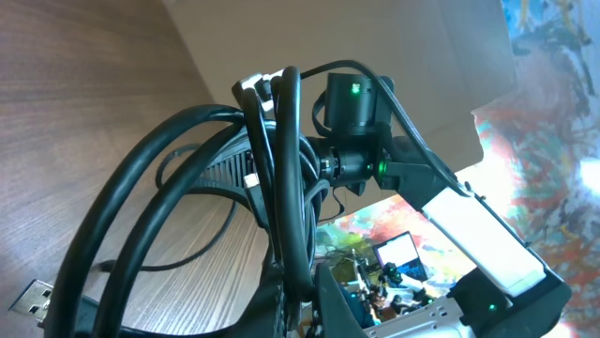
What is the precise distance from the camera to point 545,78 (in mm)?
2092

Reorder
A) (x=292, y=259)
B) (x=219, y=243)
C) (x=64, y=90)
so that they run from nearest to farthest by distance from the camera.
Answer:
(x=292, y=259) → (x=64, y=90) → (x=219, y=243)

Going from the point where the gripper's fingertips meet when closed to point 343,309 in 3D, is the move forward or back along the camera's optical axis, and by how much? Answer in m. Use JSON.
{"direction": "back", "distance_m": 0.031}

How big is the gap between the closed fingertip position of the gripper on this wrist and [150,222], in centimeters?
5.3

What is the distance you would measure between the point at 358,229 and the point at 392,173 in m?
2.425

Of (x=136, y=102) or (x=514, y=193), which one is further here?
(x=514, y=193)

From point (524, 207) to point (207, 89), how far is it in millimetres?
2622

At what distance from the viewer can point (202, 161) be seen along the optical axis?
0.370 feet

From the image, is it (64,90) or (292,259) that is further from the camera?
(64,90)

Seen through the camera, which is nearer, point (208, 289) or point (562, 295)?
point (562, 295)

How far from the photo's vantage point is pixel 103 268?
335 mm

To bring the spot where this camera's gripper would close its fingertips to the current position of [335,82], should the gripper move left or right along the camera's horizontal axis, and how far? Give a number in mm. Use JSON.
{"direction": "right", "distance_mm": 37}

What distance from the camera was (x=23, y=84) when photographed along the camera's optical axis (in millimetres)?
331

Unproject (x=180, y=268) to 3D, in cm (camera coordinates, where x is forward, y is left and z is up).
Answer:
(45.5, 18.1, -14.9)

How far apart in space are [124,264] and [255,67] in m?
0.799

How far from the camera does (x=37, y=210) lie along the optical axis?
0.962 feet

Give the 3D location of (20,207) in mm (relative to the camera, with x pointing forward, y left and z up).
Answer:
(279, 260, -35)

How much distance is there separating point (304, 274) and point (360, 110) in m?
0.256

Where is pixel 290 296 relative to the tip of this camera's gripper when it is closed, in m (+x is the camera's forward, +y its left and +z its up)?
(-0.010, 0.002, -0.002)

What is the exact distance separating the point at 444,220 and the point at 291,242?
30.8 centimetres

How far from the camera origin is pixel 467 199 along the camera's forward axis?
33.7 cm

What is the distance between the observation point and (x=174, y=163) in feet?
1.813

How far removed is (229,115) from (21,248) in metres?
0.281

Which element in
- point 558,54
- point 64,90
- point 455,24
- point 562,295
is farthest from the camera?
point 558,54

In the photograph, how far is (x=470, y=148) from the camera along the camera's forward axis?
882 mm

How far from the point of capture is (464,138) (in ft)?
2.861

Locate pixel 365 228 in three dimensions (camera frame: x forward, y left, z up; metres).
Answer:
(2.645, -0.560, -0.510)
